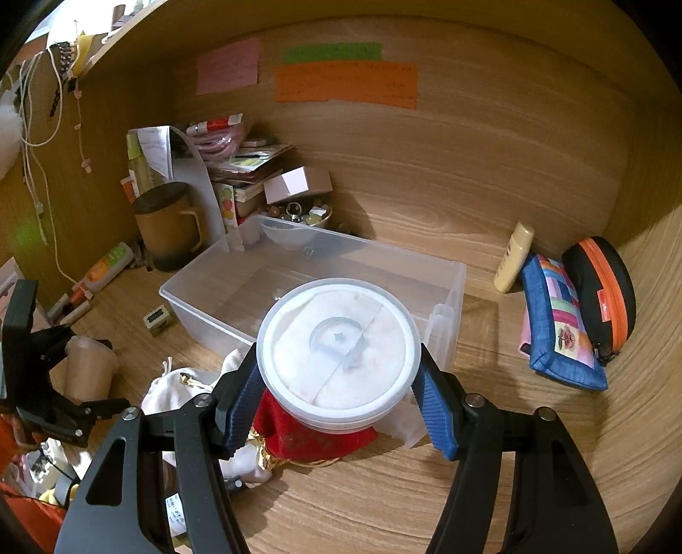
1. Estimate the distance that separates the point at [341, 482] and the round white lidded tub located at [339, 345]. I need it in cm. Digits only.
14.3
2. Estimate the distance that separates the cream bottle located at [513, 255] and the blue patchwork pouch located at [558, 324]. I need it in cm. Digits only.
11.7
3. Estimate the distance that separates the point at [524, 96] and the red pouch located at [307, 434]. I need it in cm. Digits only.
40.5
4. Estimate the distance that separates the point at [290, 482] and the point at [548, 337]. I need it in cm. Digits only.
26.3
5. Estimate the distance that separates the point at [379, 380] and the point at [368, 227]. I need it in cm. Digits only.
33.8
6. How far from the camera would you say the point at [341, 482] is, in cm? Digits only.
15.9
